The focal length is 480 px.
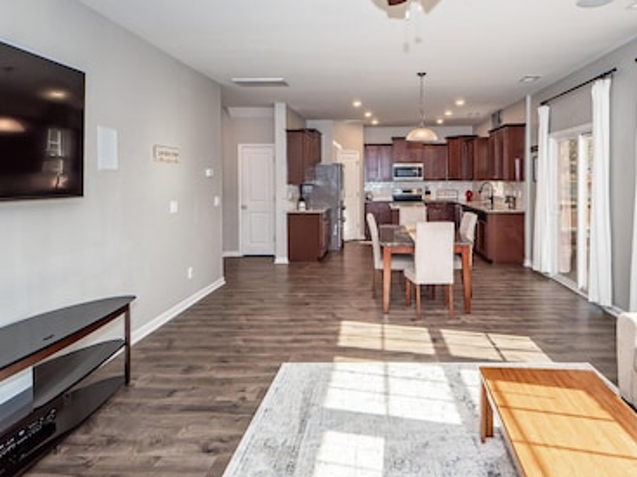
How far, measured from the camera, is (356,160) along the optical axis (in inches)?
424

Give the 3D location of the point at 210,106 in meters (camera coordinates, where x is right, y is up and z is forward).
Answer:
(-1.30, 1.66, 6.04)

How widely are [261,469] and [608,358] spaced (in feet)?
8.87

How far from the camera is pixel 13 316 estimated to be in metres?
3.04

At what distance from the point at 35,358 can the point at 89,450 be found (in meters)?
0.59

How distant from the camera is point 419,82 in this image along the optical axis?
6009 mm

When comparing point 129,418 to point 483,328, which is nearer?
point 129,418

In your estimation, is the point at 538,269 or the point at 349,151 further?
the point at 349,151

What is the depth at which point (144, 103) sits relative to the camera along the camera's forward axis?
447 cm

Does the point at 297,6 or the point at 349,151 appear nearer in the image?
the point at 297,6

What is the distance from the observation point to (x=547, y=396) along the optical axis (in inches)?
83.7

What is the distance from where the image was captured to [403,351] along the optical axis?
381 cm

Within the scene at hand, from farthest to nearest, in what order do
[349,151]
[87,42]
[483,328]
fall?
[349,151] > [483,328] > [87,42]

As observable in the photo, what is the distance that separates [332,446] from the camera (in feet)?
8.30

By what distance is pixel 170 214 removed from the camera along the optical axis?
5.09m

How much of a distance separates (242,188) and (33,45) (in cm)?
561

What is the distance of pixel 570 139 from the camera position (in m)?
5.83

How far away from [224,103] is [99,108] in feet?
14.0

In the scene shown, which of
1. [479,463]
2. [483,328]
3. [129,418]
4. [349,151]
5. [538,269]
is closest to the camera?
[479,463]

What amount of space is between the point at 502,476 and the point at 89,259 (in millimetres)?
3101

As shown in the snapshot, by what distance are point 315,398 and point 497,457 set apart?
1.17 m

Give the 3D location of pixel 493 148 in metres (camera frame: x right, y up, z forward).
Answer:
(3.20, 1.64, 8.22)

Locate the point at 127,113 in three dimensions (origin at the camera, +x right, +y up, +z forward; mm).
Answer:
(-1579, 1072, 4195)
